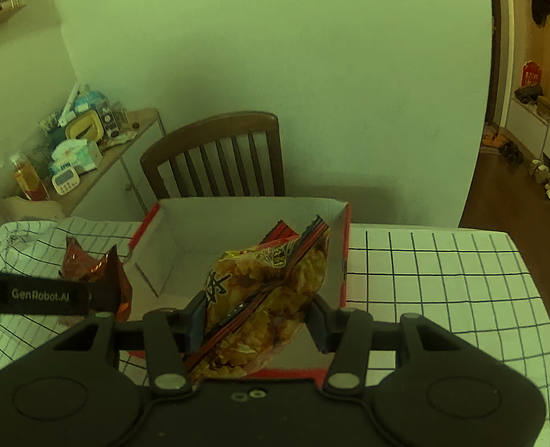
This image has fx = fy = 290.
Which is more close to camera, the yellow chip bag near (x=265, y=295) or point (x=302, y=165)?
the yellow chip bag near (x=265, y=295)
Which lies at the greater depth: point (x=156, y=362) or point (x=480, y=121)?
point (x=480, y=121)
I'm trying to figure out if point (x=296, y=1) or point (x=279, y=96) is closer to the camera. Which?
point (x=296, y=1)
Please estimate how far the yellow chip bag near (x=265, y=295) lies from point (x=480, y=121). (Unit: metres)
1.186 meters
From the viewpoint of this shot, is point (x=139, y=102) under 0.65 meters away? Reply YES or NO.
NO
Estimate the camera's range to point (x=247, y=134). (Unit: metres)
0.927 meters
